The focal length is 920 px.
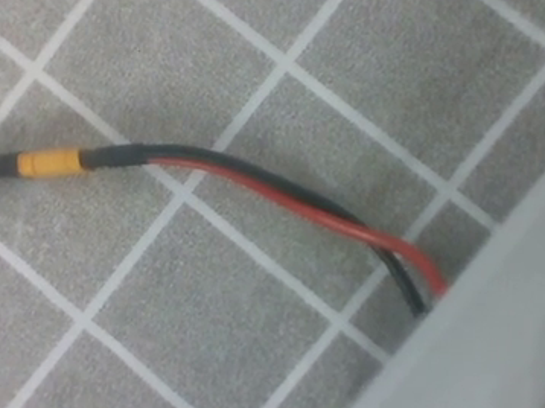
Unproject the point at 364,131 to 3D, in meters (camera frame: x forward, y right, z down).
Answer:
(0.216, 0.022, -0.017)

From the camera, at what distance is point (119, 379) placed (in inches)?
8.76

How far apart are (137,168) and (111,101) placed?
18 millimetres

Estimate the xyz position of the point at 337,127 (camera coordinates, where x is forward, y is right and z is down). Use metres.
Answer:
(0.217, 0.015, -0.018)

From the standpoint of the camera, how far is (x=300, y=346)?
8.48 inches

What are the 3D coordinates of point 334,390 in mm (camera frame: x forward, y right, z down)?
(213, 14, 44)

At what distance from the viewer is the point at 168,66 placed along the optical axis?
225 mm

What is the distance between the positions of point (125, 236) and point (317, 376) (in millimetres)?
58

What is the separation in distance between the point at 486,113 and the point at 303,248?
0.05 meters

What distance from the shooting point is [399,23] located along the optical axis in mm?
216

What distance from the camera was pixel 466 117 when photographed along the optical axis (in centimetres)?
21.2

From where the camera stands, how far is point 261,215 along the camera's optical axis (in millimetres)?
219

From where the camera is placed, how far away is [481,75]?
21.2cm

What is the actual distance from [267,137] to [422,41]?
4.2 centimetres

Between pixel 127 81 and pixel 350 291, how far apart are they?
75mm

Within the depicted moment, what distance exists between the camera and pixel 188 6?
0.738ft

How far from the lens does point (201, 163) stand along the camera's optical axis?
217 mm

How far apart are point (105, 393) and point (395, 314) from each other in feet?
0.24
